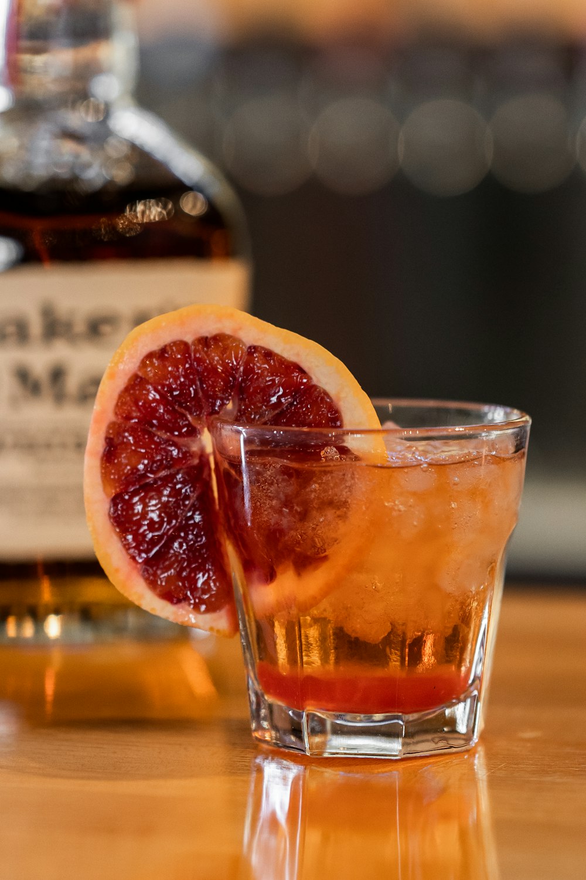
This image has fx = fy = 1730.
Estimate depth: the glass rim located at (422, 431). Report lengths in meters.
About 0.447 meters.
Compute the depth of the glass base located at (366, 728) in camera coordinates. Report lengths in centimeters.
About 46.2 centimeters.
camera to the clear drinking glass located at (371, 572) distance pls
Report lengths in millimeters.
About 455 millimeters.
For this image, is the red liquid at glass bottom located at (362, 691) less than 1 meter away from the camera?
Yes.
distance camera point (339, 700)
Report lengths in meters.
About 0.460 meters.
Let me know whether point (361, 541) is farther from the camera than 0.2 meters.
Yes.
